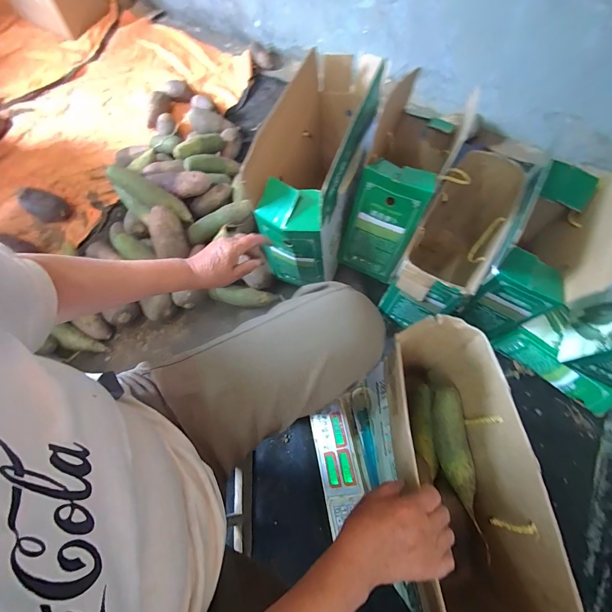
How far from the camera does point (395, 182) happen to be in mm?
606

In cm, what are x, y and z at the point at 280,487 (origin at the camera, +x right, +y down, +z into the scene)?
(-5.2, 37.6, 66.7)

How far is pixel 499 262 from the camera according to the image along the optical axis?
0.599 m

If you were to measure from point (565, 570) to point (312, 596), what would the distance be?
0.907 ft

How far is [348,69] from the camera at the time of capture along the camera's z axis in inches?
26.02

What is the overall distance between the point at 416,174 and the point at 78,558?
67.3 cm

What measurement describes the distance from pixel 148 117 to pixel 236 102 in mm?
310

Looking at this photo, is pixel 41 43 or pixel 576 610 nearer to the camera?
pixel 576 610

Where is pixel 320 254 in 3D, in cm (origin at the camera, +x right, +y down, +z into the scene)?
(3.0, -10.3, 63.6)

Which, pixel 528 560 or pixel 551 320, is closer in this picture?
pixel 528 560

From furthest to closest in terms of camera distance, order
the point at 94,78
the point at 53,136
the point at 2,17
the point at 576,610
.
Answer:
the point at 2,17 > the point at 94,78 > the point at 53,136 > the point at 576,610

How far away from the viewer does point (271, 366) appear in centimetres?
38.0

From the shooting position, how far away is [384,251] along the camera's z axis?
0.724 meters

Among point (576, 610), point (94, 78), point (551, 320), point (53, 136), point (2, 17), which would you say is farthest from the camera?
point (2, 17)

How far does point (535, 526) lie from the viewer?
0.379 metres

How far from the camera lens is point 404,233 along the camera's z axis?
0.668 m

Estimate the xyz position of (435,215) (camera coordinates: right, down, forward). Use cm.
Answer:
(35.6, -25.0, 88.9)

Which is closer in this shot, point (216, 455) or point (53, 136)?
point (216, 455)

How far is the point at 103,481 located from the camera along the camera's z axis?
228 mm

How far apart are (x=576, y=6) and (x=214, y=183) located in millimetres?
995

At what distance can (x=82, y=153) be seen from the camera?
1.032m

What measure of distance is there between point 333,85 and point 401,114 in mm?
187

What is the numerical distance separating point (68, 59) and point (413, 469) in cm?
170.4
